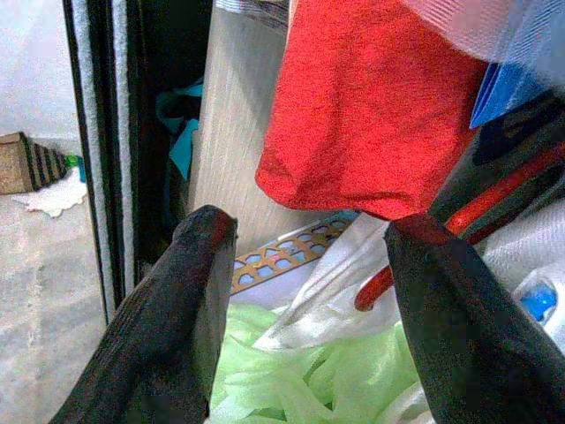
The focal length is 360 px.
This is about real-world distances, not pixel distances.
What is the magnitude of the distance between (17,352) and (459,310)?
37.89 inches

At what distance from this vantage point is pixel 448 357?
0.068m

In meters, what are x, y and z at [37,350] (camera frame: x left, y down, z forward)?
(0.531, 0.307, 0.772)

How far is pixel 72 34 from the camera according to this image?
314 millimetres

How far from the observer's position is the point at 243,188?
1.887 ft

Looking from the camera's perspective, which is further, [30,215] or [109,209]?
[30,215]

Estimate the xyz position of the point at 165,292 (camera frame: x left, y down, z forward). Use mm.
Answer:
(21, 15, 63)

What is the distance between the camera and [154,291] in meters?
0.063

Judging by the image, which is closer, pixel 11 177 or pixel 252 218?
pixel 252 218

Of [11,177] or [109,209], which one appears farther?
[11,177]

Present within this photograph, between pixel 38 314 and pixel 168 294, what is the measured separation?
3.187 feet

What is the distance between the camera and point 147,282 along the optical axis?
2.59 inches

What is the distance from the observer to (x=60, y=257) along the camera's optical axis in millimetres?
950

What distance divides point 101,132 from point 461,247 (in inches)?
15.45

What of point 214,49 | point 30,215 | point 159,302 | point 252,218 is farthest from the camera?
point 30,215

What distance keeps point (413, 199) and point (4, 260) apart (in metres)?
1.088

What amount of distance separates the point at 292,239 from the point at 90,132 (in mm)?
397

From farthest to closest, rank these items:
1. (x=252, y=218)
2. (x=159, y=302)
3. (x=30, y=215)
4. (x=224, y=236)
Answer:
(x=30, y=215), (x=252, y=218), (x=224, y=236), (x=159, y=302)

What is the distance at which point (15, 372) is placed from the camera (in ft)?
2.403

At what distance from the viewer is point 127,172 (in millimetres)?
410

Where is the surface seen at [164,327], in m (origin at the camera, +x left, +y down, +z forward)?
(0.019, 0.019, 0.058)

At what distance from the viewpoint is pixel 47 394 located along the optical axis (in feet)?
2.338

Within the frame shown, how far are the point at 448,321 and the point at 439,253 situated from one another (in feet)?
0.049
